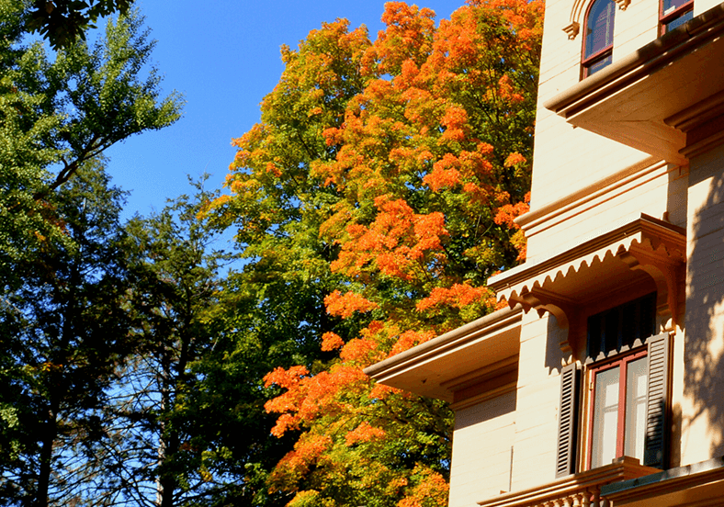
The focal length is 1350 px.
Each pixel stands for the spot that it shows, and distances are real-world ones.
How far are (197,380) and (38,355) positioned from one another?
3816mm

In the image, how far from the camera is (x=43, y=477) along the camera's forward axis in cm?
3328

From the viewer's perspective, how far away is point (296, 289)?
31.7 m

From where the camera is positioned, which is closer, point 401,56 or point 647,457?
point 647,457

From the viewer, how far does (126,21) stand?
112ft

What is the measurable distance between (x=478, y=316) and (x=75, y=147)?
12940mm

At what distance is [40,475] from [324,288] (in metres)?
8.33

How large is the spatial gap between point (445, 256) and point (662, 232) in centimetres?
1236

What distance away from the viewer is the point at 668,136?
556 inches

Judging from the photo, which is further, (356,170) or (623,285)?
(356,170)

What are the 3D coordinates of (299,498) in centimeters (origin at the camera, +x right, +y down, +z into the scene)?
(-118, 464, 2581)

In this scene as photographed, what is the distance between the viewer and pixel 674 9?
15806 mm

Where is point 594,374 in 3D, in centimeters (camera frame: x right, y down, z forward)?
(267, 139, 1532)

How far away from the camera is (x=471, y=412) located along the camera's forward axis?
2008 centimetres

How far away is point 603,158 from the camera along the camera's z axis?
16.3 m

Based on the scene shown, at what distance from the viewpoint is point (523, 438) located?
16.5 metres

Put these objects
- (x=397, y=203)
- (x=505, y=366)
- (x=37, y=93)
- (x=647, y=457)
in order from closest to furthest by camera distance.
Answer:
(x=647, y=457) < (x=505, y=366) < (x=397, y=203) < (x=37, y=93)

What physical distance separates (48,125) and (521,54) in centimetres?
938

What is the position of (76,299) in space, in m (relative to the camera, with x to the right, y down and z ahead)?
(-6.86, 1.16, 34.23)

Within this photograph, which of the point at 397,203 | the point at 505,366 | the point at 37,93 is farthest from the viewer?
the point at 37,93

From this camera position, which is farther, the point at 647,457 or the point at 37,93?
the point at 37,93

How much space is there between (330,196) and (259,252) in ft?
7.24

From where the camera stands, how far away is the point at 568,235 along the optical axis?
54.2ft
